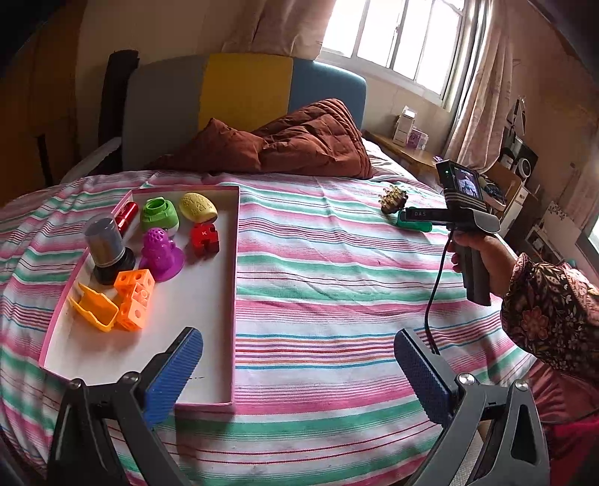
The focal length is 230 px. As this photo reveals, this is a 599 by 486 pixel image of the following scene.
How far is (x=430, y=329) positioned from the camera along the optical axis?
0.767 ft

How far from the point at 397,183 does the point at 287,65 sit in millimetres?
708

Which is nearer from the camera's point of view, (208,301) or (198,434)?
(198,434)

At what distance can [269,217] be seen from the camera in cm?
33.2

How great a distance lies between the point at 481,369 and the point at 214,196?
447mm

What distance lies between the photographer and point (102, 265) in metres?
0.180

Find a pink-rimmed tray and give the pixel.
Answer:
(236, 284)

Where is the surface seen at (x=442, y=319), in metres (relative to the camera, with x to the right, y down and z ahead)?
(0.190, 0.076, 0.252)

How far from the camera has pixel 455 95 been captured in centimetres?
108.0

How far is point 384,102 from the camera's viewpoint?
3.696 ft

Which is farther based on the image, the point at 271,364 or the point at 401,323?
the point at 401,323

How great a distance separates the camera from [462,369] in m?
0.195

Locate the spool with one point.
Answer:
[406, 225]

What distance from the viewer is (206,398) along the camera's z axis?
5.61 inches

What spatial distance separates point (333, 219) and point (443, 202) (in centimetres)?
48.0

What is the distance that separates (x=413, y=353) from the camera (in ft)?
0.287

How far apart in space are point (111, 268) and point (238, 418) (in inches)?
7.75

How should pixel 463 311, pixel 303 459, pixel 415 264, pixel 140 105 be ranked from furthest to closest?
pixel 140 105
pixel 415 264
pixel 463 311
pixel 303 459

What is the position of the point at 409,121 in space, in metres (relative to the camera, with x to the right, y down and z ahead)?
(0.598, -0.748, 0.955)

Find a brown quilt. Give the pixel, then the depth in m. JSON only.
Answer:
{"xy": [299, 145], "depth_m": 0.452}
